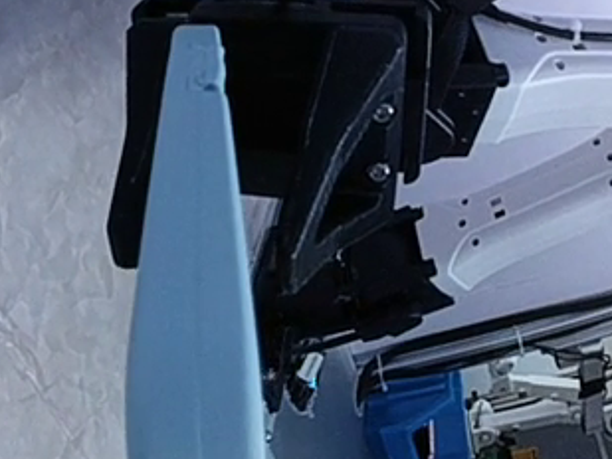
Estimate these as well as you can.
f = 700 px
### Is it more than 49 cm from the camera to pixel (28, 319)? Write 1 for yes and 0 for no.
0

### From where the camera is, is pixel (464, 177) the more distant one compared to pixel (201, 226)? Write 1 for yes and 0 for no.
1

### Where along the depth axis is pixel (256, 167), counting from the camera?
Around 19.4 cm

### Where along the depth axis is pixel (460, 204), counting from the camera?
Around 54.4 cm

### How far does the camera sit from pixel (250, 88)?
Around 20.7 cm

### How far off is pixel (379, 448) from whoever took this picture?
Around 84.3 cm

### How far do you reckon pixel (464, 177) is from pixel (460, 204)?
Around 22.1 cm

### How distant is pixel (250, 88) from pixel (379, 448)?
Around 71.8 cm

